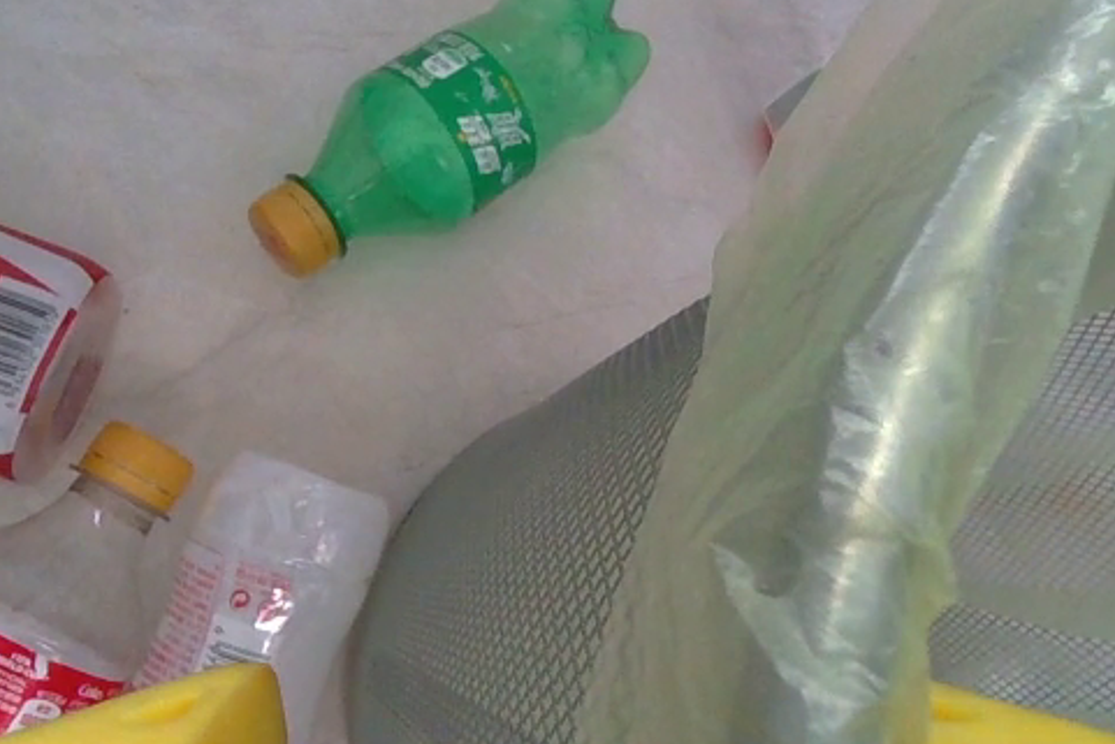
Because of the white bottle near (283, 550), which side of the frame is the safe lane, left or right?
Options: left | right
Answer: right
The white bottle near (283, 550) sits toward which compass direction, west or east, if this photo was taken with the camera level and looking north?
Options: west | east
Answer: west
